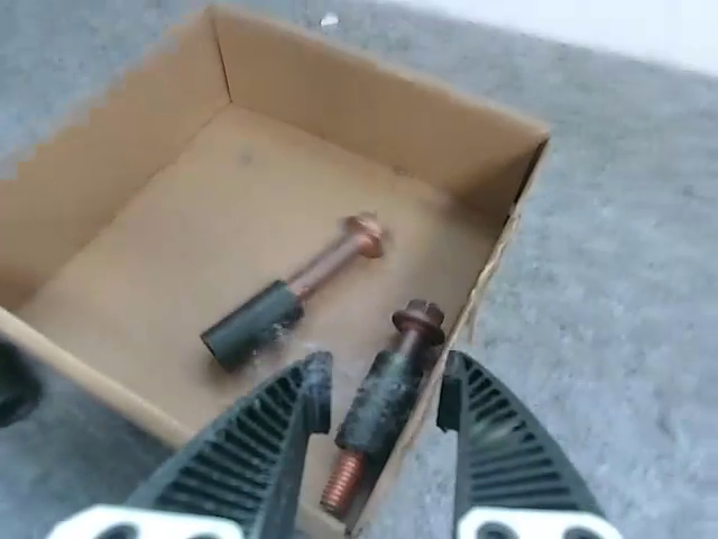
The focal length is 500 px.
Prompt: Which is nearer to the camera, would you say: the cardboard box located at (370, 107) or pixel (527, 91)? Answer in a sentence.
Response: Between the cardboard box located at (370, 107) and pixel (527, 91), the lens is nearest to the cardboard box located at (370, 107).

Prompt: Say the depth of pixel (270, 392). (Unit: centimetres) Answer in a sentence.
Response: Pixel (270, 392) lies at roughly 10.7 centimetres from the camera.

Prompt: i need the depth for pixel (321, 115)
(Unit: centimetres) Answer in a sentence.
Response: Looking through the camera, pixel (321, 115) is about 24.0 centimetres away.

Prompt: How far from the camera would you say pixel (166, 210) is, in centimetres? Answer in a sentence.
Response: The z-distance from the camera to pixel (166, 210) is 22.3 centimetres.

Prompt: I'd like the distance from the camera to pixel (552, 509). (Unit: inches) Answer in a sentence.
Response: Seen from the camera, pixel (552, 509) lies at a depth of 3.1 inches.

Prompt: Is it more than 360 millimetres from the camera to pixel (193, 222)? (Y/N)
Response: N

